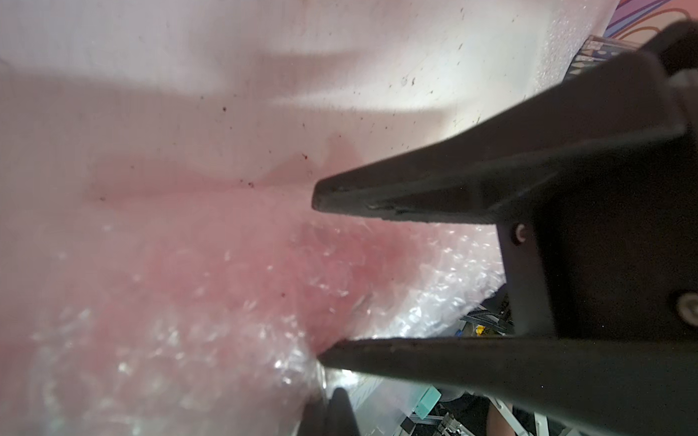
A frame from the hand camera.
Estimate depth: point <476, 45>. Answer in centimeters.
20.2 centimeters

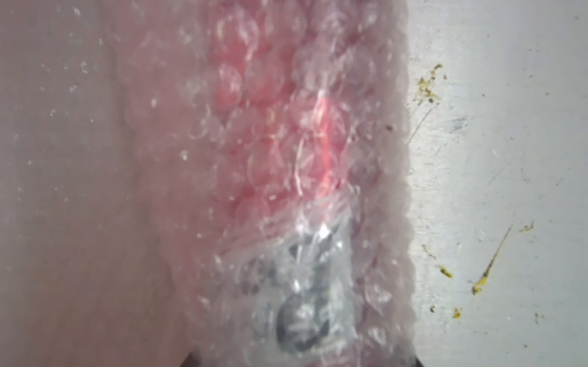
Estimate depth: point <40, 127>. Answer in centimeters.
11.6 centimeters

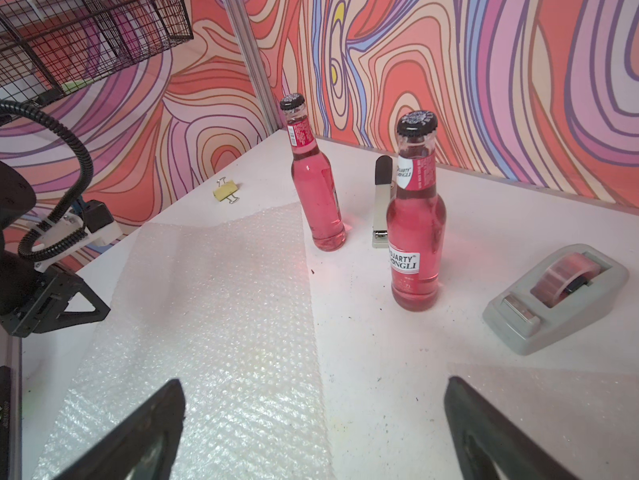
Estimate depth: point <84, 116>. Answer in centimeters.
53.9 centimeters

